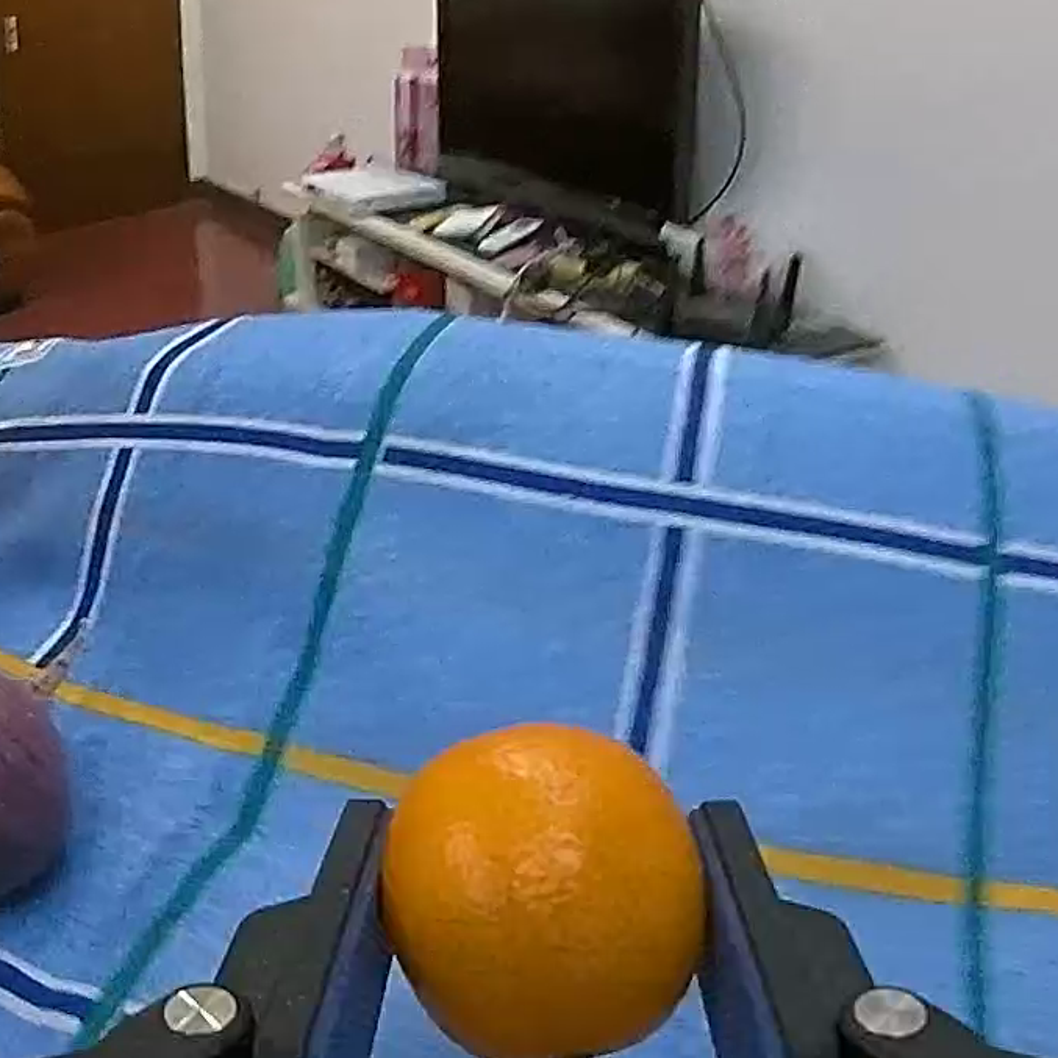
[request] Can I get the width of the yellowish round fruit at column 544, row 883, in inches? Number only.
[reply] 1.4
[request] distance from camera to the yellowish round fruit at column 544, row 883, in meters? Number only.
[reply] 0.094
